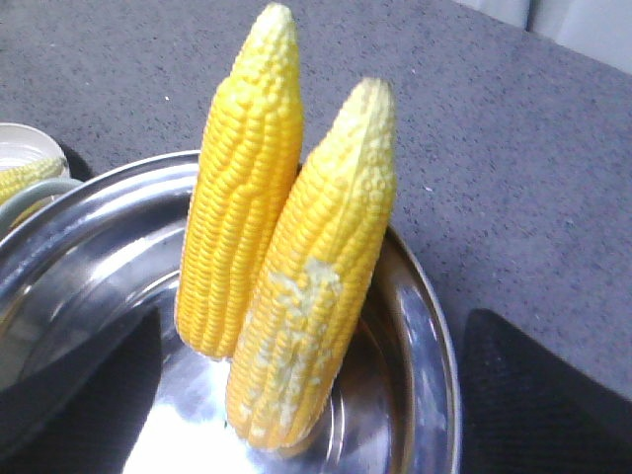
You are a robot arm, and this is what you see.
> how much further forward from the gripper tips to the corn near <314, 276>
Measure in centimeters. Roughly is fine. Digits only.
7
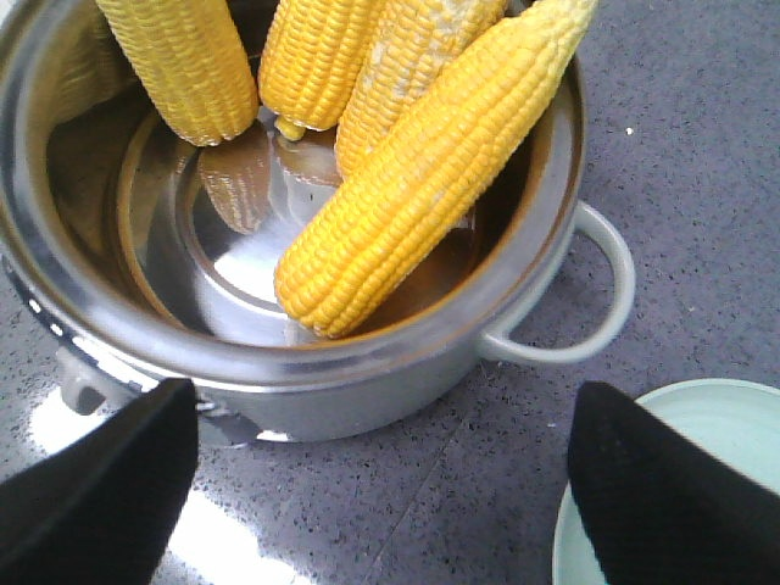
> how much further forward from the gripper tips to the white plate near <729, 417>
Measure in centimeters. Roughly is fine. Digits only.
18
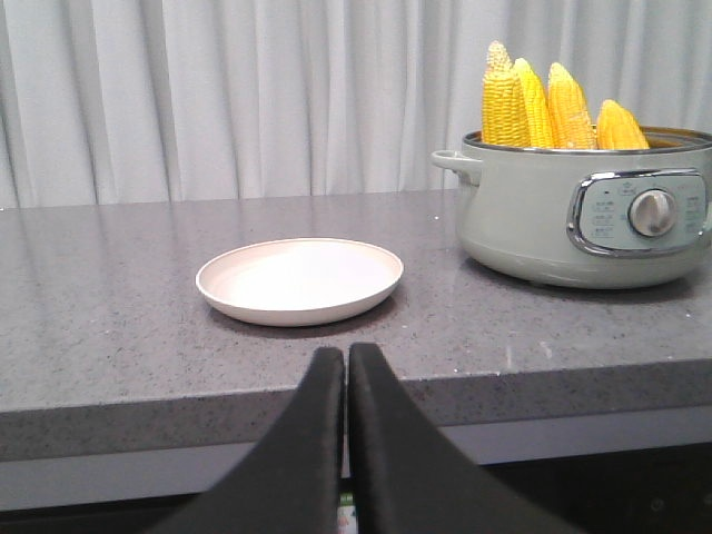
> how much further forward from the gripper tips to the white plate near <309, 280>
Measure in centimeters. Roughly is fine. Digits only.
40
